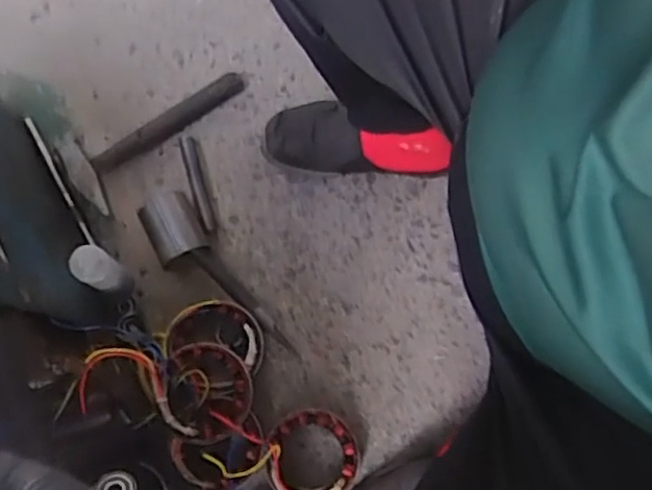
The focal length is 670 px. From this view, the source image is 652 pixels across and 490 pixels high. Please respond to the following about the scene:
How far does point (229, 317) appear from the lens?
0.866 meters

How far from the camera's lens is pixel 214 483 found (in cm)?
82.0

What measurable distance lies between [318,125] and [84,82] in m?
0.360

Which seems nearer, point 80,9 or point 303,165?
point 303,165

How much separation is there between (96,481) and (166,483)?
8.8cm

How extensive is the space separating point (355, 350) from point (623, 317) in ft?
1.862

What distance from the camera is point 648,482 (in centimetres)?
43.1

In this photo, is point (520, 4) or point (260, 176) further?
point (260, 176)

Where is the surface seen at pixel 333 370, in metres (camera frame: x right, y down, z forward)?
(0.010, 0.167, 0.894)

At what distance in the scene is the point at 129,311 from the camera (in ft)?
2.931

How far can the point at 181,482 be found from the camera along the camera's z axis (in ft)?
2.741

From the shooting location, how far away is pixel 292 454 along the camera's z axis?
2.867 feet

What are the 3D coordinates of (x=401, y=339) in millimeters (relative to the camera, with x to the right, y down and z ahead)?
(101, 126, 898)

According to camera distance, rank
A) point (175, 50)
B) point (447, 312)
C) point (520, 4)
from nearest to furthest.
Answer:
point (520, 4) → point (447, 312) → point (175, 50)

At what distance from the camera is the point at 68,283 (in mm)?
792

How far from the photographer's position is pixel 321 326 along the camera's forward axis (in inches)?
35.31

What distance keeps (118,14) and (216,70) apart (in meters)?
0.186

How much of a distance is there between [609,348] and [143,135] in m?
0.746

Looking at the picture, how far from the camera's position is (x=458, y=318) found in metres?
0.900

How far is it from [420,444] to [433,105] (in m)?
0.471

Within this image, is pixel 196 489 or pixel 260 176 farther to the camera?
pixel 260 176

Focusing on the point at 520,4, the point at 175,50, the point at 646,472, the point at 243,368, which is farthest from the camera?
the point at 175,50

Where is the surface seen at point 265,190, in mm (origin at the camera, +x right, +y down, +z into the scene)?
(-86, -77, 948)
